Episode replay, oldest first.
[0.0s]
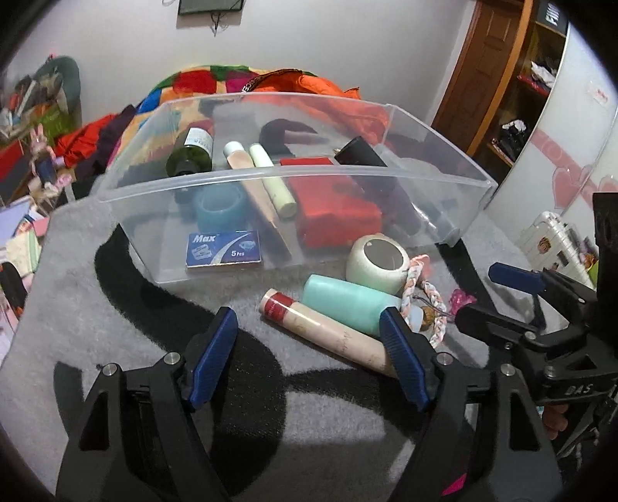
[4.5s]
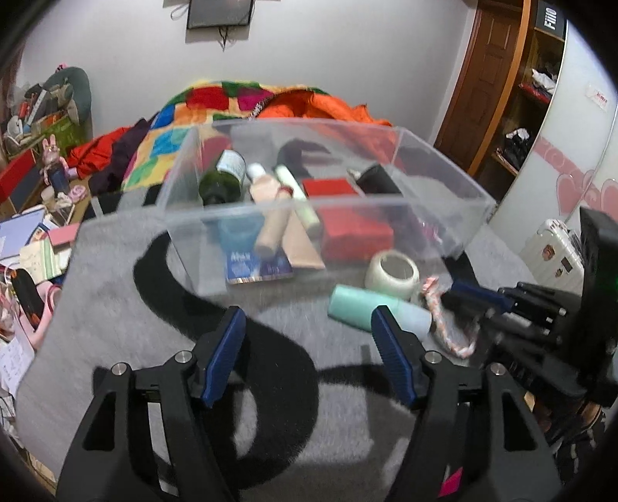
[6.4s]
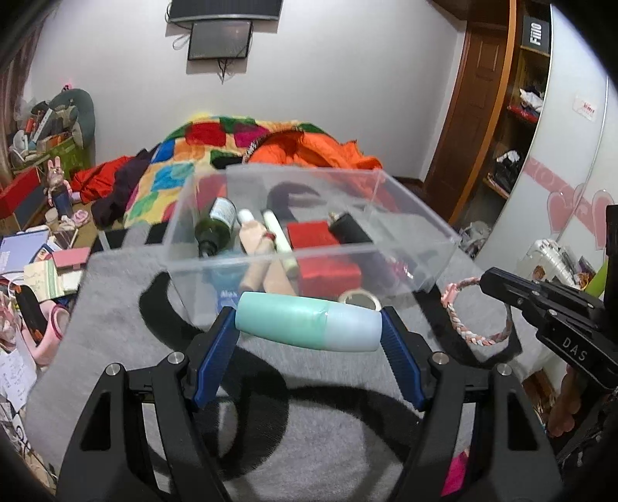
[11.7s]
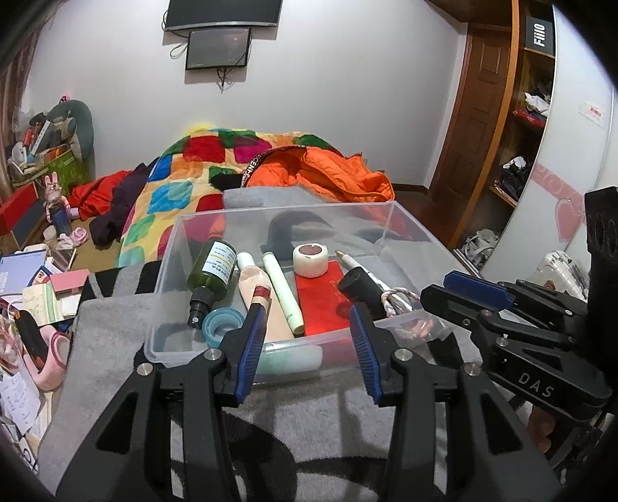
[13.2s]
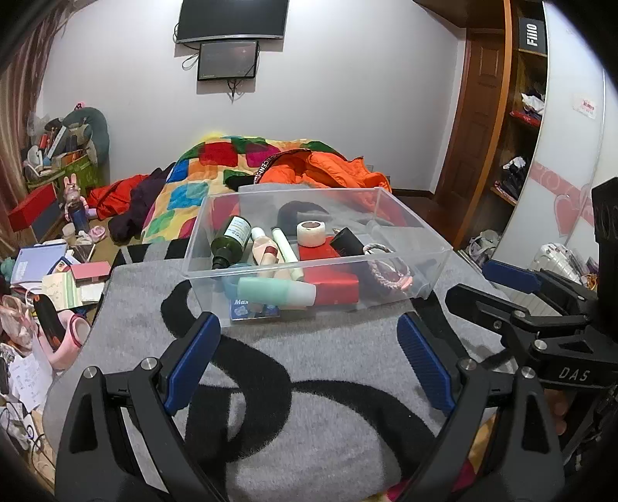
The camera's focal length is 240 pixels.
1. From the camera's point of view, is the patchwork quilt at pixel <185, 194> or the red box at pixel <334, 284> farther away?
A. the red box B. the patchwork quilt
B.
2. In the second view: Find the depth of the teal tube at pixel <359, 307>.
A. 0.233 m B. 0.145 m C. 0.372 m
B.
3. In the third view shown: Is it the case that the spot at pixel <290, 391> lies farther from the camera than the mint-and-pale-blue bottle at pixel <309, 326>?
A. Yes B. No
A.
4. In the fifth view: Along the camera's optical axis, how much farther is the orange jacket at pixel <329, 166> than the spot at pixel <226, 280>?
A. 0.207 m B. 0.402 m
B.
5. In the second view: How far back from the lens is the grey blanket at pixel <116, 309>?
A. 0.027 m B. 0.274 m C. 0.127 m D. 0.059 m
C.
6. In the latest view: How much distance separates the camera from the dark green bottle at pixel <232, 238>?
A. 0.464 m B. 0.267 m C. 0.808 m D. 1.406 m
B.
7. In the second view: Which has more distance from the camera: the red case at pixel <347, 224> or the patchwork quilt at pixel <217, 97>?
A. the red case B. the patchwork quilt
B.
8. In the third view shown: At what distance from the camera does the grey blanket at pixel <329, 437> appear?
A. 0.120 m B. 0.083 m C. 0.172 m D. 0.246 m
A.
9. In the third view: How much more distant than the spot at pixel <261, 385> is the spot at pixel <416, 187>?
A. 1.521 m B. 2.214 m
B.
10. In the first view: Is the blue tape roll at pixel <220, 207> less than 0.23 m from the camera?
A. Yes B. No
A.
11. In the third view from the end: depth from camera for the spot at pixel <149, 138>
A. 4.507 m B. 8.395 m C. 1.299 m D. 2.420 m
C.
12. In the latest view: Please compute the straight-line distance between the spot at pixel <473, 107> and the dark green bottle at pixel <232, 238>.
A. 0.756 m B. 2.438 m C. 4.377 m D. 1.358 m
B.
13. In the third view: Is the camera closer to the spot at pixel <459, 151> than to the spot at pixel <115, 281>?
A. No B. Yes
A.
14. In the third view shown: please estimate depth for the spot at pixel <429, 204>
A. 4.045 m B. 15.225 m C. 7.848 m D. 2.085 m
D.
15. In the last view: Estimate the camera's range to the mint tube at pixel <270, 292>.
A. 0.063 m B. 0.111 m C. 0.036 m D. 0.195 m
D.
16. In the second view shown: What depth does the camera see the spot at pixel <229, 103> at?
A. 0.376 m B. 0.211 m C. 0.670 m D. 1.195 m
C.
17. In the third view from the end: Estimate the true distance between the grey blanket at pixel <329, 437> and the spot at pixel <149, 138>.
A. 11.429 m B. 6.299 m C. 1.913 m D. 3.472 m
C.
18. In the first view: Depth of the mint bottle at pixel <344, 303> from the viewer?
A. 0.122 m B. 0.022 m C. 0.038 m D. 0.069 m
A.
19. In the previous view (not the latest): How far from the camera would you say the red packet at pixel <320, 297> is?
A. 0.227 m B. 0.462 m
A.
